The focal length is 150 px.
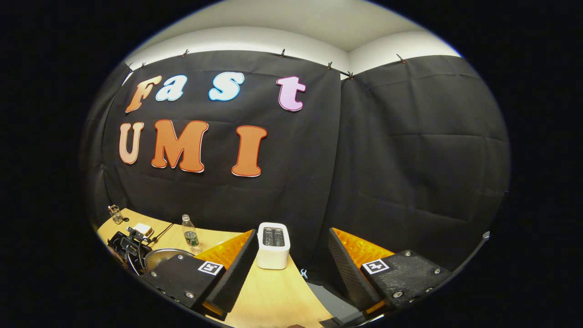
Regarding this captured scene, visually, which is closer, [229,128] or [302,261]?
[229,128]

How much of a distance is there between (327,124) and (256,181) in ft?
1.81

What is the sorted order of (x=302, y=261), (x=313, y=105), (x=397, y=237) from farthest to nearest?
(x=302, y=261) > (x=313, y=105) > (x=397, y=237)

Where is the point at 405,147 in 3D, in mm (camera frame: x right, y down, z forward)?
(548, -164, 541)

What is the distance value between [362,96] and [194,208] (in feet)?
4.20

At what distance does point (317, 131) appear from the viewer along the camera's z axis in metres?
0.81

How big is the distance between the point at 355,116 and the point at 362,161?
33.0 centimetres

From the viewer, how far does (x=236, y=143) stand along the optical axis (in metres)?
0.71

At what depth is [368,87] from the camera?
676 millimetres

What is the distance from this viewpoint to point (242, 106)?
2.151 ft

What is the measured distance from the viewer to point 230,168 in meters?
0.74

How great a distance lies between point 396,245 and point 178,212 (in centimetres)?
122.8

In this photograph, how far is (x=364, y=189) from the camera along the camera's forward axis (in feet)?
2.49

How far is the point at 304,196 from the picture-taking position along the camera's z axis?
35.95 inches

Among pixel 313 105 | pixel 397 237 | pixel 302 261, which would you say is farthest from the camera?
pixel 302 261

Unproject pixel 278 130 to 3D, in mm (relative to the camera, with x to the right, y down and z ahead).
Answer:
(-56, -287, 753)

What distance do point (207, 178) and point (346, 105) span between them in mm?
987

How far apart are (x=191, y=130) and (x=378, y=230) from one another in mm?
1139

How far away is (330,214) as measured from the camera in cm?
95.2

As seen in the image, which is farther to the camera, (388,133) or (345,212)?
(345,212)

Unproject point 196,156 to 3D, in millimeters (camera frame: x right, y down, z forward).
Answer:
(-484, -124, 665)

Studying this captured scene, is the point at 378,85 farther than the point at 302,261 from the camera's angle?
No

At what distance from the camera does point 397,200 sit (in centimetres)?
57.8
